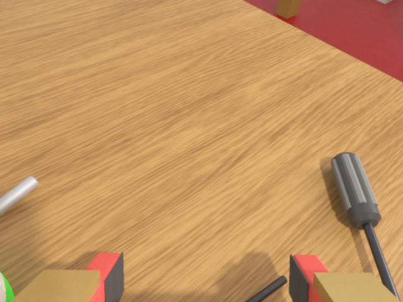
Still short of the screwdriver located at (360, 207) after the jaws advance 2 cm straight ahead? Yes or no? yes
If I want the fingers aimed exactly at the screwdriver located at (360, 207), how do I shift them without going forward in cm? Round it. 9 cm to the right; 2 cm up
